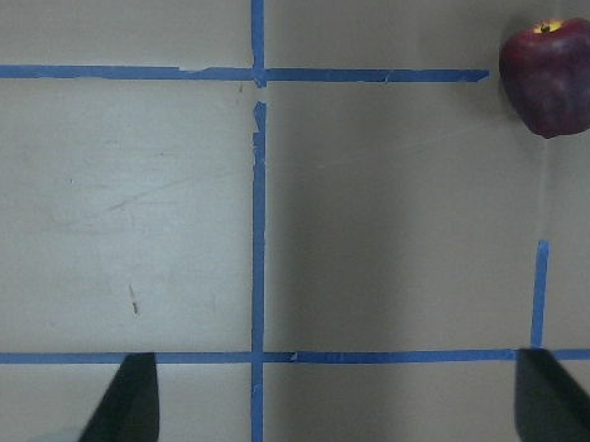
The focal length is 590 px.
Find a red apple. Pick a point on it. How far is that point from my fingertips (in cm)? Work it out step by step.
Where the fingertips would meet: pixel (333, 362), depth ≈ 16.0 cm
Red apple: pixel (557, 75), depth ≈ 40.8 cm
Ahead = object depth − fingertip depth = 40.8 − 16.0 = 24.8 cm
Right of the fingertips ≈ 17.6 cm
Down from the fingertips ≈ -11.1 cm
Straight-line distance = √(ahead² + right² + down²) = √(24.8² + 17.6² + (-11.1)²) = 32.4 cm
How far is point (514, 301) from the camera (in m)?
0.499
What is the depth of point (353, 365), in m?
0.502
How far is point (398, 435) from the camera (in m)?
0.513
